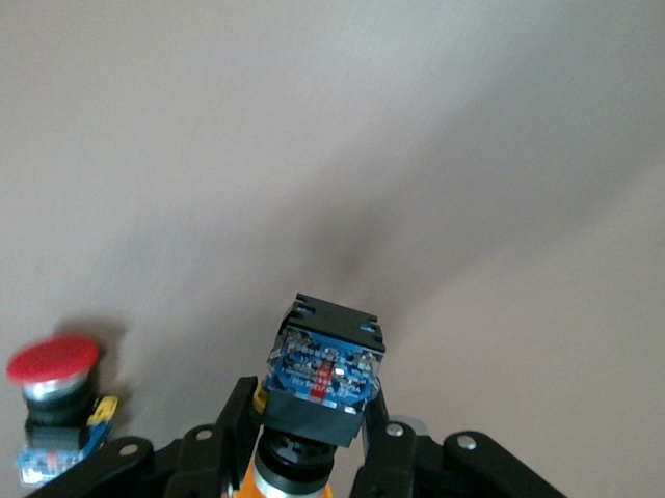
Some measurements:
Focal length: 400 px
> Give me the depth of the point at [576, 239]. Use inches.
8.4 inches
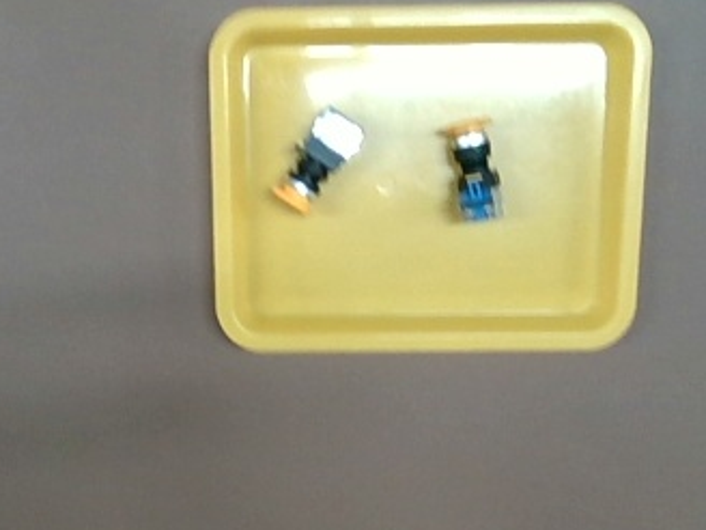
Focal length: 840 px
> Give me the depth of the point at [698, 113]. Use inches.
26.8 inches
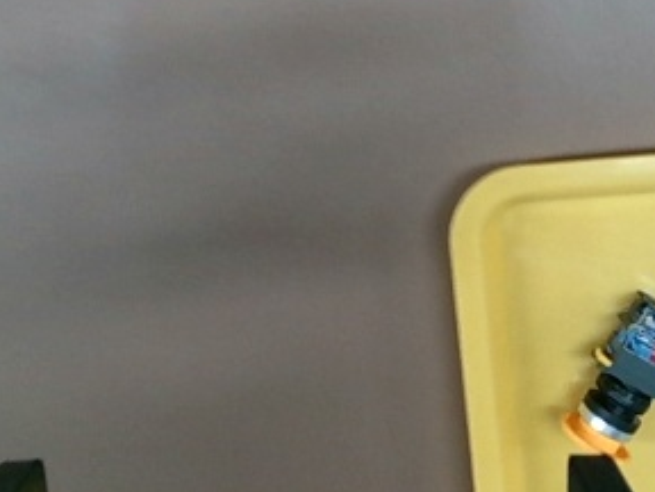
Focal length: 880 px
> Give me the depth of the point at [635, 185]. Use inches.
16.5 inches
